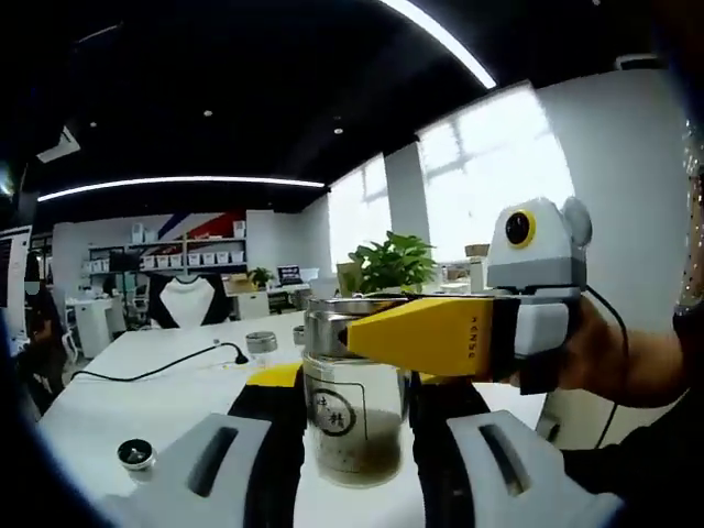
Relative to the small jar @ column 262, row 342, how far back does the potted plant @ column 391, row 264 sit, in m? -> 0.59 meters.
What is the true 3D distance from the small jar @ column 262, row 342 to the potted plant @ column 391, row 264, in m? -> 0.67 meters.
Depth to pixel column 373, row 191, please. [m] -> 3.56 meters.
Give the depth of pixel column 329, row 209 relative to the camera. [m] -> 4.65 meters.
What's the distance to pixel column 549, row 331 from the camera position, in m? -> 0.06 meters.
